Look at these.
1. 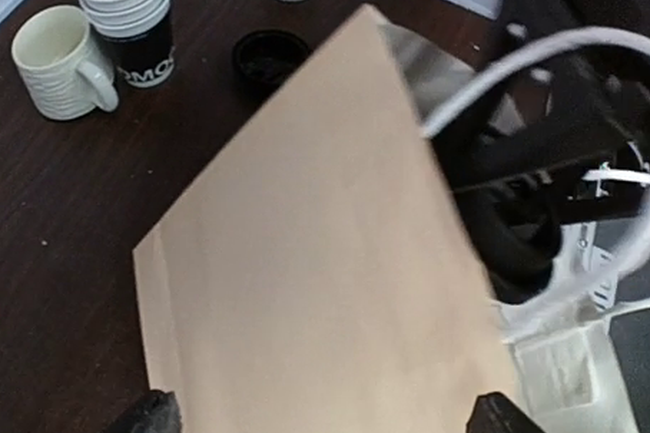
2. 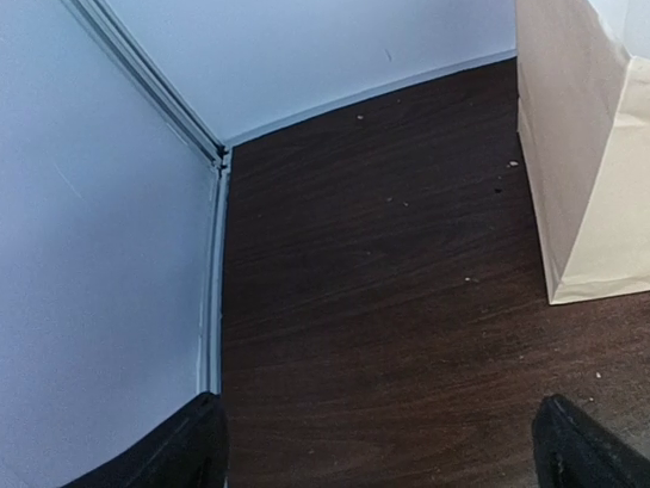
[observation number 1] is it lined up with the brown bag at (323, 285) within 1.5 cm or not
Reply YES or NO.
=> NO
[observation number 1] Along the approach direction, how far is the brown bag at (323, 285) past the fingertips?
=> about 8.6 cm
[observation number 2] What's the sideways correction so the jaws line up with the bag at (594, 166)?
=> 10.0 cm to the right
